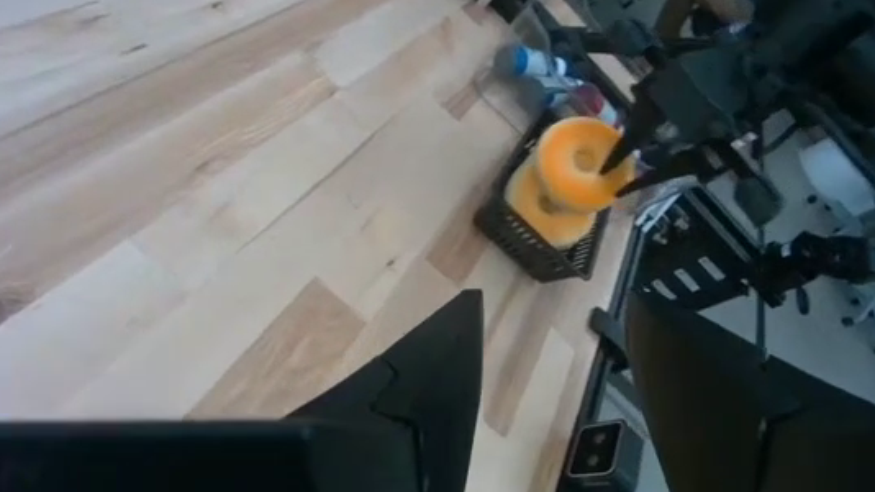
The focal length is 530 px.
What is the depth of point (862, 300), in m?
3.699
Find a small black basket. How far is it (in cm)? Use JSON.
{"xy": [551, 264], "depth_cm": 45.0}
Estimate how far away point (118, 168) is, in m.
0.299
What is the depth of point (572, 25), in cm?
72.5
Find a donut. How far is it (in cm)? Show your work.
Pixel: (577, 143)
Edges: (558, 122), (608, 206)
Apparent size = √((608 − 558)² + (206 − 122)²) = 98 px
Real size ≈ 8.2 cm
Distance = focal length × real size / apparent size = 530 × 8.2 / 98 = 44.3 cm
